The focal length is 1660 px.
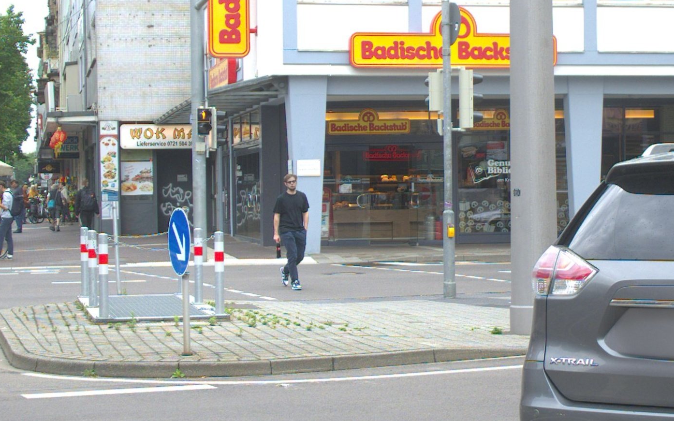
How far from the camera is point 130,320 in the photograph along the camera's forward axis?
59.3 ft

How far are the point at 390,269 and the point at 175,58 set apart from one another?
66.2 feet

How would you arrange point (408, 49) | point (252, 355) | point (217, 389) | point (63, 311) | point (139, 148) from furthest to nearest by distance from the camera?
1. point (139, 148)
2. point (408, 49)
3. point (63, 311)
4. point (252, 355)
5. point (217, 389)

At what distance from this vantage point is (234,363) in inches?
550

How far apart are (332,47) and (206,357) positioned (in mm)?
20957

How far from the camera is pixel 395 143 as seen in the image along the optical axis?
39.0m

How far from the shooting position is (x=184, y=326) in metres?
17.7

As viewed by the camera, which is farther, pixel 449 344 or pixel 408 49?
pixel 408 49

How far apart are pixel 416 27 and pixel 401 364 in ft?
70.2

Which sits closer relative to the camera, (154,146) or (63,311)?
(63,311)

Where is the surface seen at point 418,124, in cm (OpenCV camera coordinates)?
(192, -201, 3890)

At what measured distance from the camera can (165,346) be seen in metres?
15.5

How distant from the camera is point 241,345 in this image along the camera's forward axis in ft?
50.7

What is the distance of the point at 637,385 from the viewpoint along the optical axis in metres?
6.30

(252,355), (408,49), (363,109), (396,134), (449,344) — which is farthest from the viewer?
(363,109)

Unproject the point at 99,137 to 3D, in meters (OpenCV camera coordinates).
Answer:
(-8.13, -2.46, 56.80)

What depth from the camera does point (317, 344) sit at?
50.4 ft

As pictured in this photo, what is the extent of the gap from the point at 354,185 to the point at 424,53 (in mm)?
5203

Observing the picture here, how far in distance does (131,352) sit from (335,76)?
20.5 m

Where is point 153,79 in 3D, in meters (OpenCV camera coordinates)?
(-5.35, -3.82, 48.44)

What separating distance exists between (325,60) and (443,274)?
813 cm

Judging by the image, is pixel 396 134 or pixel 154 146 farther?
pixel 154 146

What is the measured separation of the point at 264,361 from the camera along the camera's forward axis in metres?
14.0
